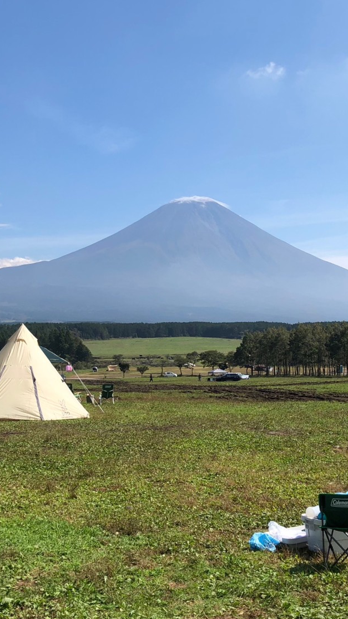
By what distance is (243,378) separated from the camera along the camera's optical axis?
72.6m

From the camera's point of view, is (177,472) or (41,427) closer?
(177,472)

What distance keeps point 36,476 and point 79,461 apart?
203 centimetres

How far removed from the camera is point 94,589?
272 inches

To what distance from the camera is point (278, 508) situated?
35.9 ft

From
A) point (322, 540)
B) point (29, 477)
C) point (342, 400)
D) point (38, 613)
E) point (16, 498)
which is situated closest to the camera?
point (38, 613)

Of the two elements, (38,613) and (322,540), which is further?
(322,540)

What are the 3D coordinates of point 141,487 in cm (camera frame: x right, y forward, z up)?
(-80, 1284, -437)

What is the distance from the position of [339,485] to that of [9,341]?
1982 cm

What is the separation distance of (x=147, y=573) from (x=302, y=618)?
7.70ft

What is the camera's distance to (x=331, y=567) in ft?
25.1

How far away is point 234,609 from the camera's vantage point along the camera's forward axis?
642 cm

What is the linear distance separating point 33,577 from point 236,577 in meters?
2.86

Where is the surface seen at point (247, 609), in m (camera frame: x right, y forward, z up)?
(0.91, 6.41, -3.70)

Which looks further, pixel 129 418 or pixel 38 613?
pixel 129 418

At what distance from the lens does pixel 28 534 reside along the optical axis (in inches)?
368

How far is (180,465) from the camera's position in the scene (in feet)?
50.8

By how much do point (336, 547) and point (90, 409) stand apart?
80.2 feet

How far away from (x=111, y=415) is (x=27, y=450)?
1035 centimetres

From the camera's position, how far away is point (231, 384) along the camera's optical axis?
5960 centimetres

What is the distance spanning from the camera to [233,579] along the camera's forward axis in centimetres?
729

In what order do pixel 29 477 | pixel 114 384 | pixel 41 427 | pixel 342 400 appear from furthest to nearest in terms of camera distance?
pixel 114 384 → pixel 342 400 → pixel 41 427 → pixel 29 477

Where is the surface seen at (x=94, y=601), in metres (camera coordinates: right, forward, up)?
(-1.00, 6.57, -3.67)
